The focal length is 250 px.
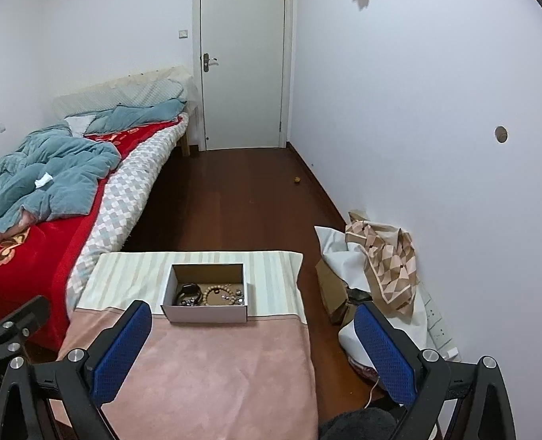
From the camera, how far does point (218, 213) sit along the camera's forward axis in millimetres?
1568

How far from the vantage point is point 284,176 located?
2.054m

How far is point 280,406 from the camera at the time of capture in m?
0.356

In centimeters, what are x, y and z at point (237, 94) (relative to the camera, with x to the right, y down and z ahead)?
(-30.7, -124.1, 217.7)

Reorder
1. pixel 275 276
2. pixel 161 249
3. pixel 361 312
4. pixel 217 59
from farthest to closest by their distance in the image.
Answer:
pixel 217 59, pixel 161 249, pixel 275 276, pixel 361 312

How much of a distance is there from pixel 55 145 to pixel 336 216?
67.43 inches

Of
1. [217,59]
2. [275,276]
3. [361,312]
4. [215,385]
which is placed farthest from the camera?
[217,59]

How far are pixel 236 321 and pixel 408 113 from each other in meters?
0.923

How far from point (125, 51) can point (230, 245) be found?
2134mm

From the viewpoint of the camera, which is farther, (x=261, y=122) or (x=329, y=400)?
(x=261, y=122)

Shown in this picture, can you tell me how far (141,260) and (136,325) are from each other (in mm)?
622

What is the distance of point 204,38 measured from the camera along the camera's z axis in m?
1.757

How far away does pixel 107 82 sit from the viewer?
5.570 feet

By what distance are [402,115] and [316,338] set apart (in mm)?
971

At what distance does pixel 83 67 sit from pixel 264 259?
2642mm

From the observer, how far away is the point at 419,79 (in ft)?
2.169

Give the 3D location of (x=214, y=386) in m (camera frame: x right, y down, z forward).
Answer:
(-0.103, 0.317, 0.380)

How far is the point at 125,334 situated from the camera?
3.10 inches

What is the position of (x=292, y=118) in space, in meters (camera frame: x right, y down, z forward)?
(0.230, -1.018, 2.306)

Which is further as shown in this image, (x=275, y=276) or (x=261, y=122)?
(x=261, y=122)

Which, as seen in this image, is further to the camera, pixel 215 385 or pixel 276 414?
pixel 215 385

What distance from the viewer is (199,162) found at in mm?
2237

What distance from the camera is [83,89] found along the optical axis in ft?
5.450
